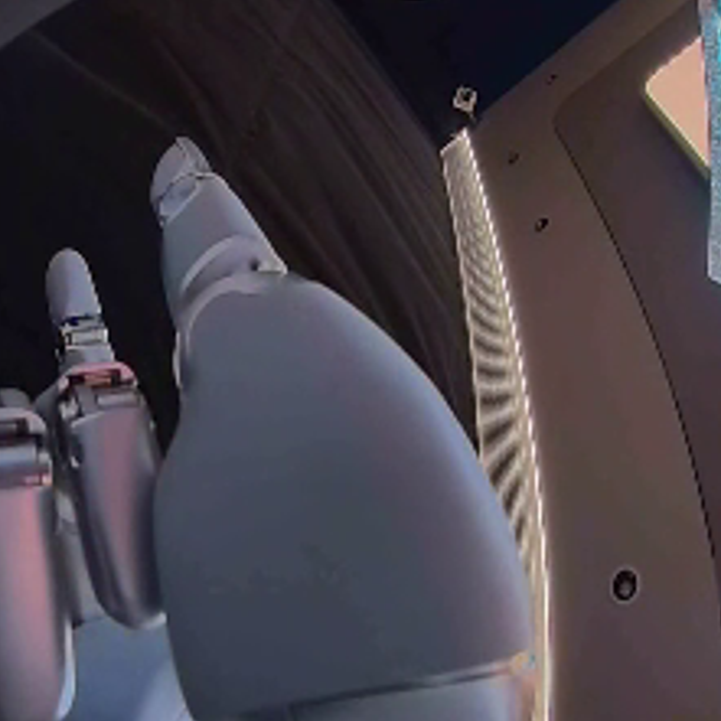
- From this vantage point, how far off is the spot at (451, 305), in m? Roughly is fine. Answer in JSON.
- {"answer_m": 2.06}
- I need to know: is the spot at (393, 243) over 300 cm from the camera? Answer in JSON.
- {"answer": false}
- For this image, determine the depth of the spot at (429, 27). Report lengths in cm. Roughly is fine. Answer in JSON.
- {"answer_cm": 260}
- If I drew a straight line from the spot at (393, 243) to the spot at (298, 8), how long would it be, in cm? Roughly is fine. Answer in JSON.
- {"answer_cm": 101}
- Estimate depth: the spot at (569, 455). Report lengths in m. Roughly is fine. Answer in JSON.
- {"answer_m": 1.61}
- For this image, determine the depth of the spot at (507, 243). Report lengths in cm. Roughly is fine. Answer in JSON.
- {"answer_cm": 232}
